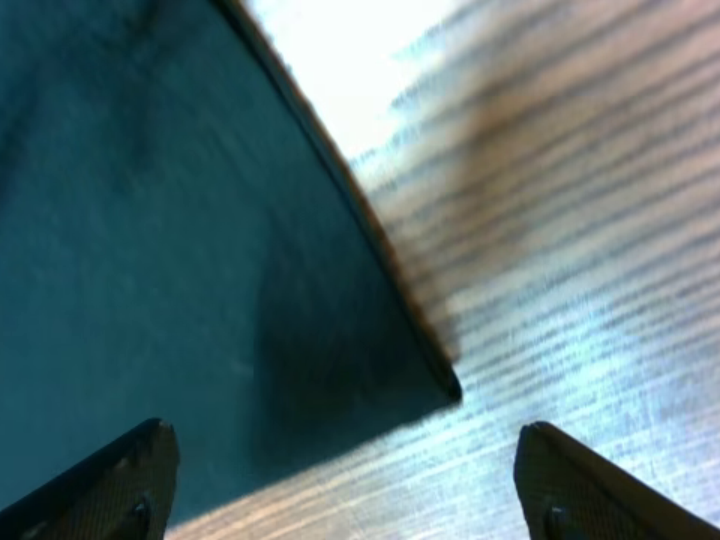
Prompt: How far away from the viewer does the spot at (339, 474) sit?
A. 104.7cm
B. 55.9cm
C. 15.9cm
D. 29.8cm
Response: C. 15.9cm

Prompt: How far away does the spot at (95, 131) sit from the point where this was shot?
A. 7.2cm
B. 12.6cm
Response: B. 12.6cm

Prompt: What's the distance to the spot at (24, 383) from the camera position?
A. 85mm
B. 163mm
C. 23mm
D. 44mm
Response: B. 163mm

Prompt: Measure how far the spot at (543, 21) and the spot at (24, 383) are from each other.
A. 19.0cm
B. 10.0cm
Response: A. 19.0cm

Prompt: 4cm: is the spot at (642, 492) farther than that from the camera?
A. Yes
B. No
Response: A. Yes

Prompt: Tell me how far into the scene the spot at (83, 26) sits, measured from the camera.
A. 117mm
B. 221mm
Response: A. 117mm

